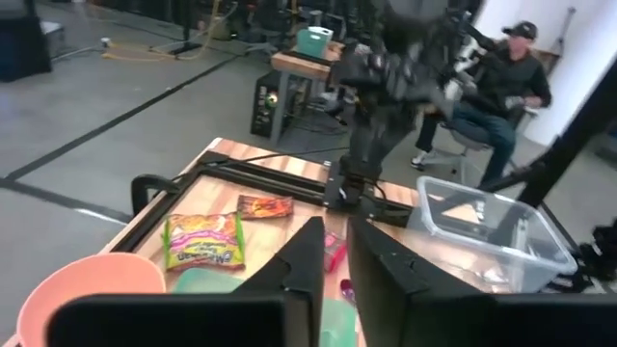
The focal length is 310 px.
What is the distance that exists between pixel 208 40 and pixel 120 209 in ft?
12.085

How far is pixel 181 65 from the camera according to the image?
4045 millimetres

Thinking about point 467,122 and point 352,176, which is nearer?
point 352,176

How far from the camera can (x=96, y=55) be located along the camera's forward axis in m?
3.692

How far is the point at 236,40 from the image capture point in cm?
474.8

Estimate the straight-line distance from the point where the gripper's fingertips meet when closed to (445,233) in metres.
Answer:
0.465

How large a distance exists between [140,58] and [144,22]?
1.411 metres

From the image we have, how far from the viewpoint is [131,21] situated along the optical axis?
4848 millimetres

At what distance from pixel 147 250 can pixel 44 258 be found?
1337mm

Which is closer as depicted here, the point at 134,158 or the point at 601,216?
the point at 134,158

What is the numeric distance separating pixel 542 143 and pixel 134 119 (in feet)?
14.933

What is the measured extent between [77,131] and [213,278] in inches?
98.61

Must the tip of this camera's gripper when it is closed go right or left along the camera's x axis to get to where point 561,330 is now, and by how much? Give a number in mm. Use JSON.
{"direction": "right", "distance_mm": 19}

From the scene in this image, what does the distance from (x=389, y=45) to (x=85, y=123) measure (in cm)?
278.3

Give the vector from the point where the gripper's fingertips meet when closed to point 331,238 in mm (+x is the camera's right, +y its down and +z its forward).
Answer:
(30, 101, 498)

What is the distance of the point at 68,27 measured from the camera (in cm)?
405.0

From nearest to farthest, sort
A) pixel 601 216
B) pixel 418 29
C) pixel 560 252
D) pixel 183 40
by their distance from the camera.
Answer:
pixel 418 29 < pixel 560 252 < pixel 601 216 < pixel 183 40

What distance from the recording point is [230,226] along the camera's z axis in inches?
22.72

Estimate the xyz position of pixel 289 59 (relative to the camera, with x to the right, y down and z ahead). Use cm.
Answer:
(-12.8, -72.4, 192.4)

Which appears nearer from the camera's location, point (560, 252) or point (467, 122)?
point (560, 252)

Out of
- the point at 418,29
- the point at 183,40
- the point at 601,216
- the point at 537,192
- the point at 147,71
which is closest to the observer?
the point at 418,29

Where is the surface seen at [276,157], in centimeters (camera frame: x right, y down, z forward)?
(-9.7, -5.4, 88.6)

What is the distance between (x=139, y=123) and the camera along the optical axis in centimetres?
261.1

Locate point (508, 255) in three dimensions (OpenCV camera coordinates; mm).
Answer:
(328, 132, 513)

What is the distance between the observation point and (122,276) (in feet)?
1.432

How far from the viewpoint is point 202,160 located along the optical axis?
30.57 inches

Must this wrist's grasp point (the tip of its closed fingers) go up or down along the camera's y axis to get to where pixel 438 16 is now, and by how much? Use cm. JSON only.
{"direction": "up", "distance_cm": 20.1}
